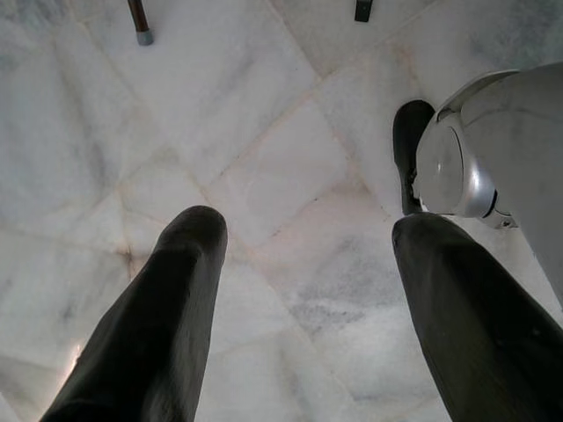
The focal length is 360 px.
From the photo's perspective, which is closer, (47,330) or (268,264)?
(268,264)

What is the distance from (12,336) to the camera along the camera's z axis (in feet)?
2.685

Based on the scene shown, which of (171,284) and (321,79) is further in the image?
(321,79)

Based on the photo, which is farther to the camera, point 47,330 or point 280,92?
point 47,330

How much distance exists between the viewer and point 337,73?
575 mm

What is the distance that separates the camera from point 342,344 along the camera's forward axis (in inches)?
26.04

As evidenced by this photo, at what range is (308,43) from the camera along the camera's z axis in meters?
0.574

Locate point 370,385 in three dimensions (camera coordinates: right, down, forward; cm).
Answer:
(15.9, 33.2, 66.7)

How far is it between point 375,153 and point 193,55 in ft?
1.155

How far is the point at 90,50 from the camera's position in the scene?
640mm

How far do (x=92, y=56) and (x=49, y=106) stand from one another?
138 millimetres

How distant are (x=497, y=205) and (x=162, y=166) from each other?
0.571m

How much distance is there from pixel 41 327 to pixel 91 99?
1.729 ft

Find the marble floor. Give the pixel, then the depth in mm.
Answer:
(265, 132), 615 mm

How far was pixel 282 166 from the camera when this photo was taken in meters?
0.621

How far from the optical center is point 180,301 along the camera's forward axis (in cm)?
6.1

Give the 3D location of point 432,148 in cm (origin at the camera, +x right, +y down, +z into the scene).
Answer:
(12.8, -5.4, 31.0)

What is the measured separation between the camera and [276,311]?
0.673m
